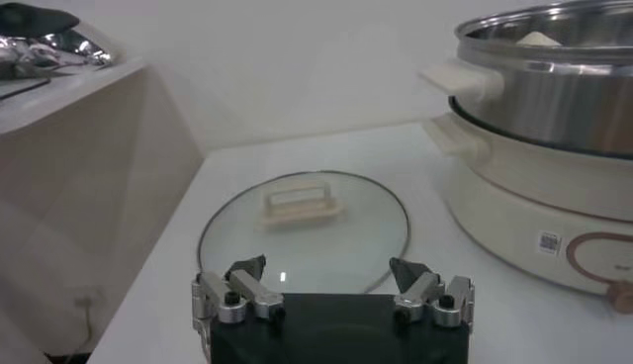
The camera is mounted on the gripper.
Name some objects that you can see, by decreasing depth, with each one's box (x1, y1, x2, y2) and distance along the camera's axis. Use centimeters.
1. glass pot lid: [198, 171, 410, 294], 42.9 cm
2. white electric cooker: [422, 1, 633, 314], 25.1 cm
3. stainless steel steamer pot: [424, 1, 633, 159], 22.7 cm

